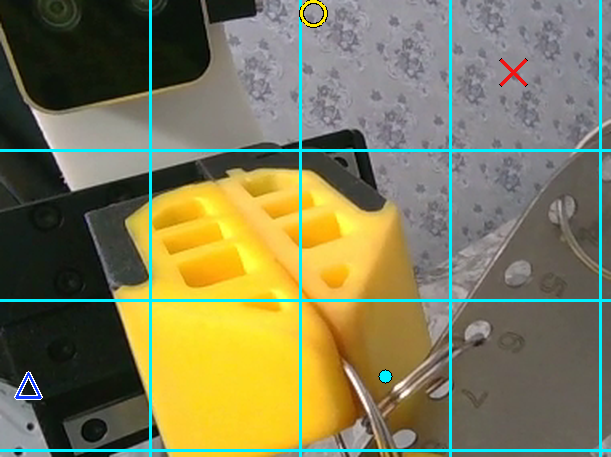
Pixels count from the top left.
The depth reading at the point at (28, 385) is 146 mm.
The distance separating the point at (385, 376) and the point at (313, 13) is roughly 673 mm.
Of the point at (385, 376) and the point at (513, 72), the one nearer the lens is the point at (385, 376).
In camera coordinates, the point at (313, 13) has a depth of 709 mm.
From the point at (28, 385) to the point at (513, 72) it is 743 mm.
